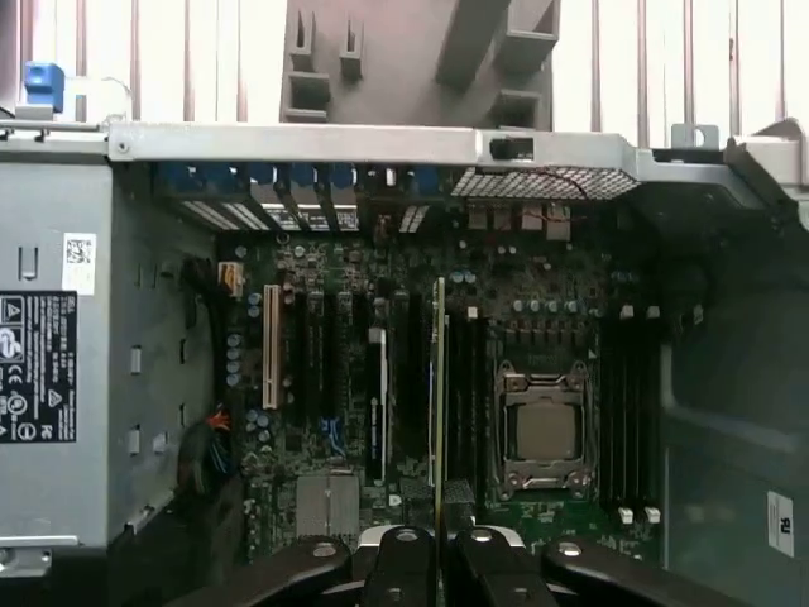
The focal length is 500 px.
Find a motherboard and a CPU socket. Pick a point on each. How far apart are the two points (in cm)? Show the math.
Motherboard: at (420, 378), depth ≈ 36.6 cm
CPU socket: at (544, 417), depth ≈ 36.5 cm
Difference across the image ≈ 9.5 cm
Depth difference = 36.6 - 36.5 = 0.1 cm
Total distance = √(difference across the image² + depth difference²) = √(9.5² + 0.1²) = 9.5 cm
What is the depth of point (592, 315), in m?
0.376
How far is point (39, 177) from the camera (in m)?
0.210
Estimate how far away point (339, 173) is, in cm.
24.6
